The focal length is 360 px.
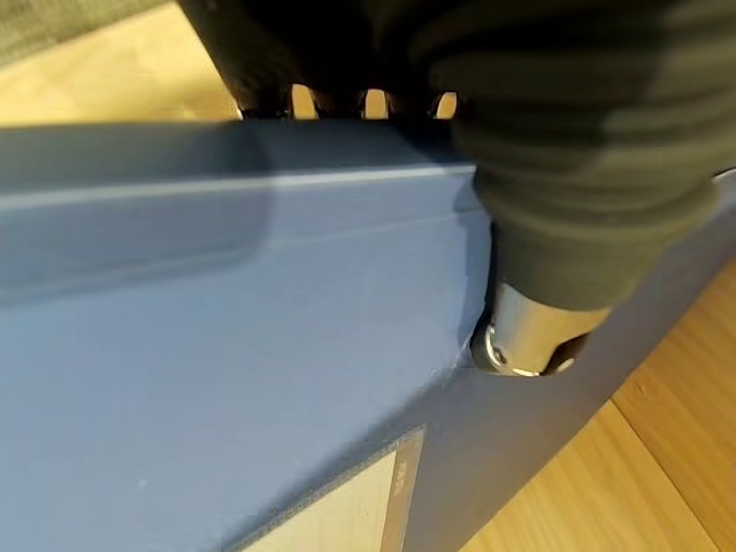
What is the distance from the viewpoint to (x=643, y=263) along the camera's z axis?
0.212 ft

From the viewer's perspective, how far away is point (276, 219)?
0.175 feet

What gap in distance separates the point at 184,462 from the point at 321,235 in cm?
5.2

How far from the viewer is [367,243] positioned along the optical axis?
6.4 cm

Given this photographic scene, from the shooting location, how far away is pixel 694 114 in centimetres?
4.4

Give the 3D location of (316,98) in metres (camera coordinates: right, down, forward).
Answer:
(-0.012, -0.040, 0.073)

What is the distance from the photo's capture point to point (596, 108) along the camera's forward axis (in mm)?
48

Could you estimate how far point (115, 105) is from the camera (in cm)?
47.0

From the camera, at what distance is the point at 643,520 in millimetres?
262

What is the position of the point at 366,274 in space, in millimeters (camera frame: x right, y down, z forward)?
(-2, -4, 68)

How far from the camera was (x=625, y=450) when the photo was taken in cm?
29.0

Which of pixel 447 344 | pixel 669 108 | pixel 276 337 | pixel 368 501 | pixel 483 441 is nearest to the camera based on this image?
pixel 669 108

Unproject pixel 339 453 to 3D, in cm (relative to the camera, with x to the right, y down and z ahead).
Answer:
(-0.9, 4.1, 9.4)

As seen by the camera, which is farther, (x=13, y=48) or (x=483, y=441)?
(x=13, y=48)

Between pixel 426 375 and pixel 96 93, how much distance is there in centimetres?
58.9

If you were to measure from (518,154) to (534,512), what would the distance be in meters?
0.320

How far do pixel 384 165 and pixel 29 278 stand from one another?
48 millimetres

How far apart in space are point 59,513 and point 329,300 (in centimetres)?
5.8

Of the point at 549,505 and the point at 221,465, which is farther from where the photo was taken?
the point at 549,505

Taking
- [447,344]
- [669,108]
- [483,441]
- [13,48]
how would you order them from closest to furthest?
[669,108] < [447,344] < [483,441] < [13,48]

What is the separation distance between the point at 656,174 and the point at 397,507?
0.413ft

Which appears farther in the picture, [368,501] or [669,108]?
[368,501]

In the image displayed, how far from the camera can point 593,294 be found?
2.73 inches
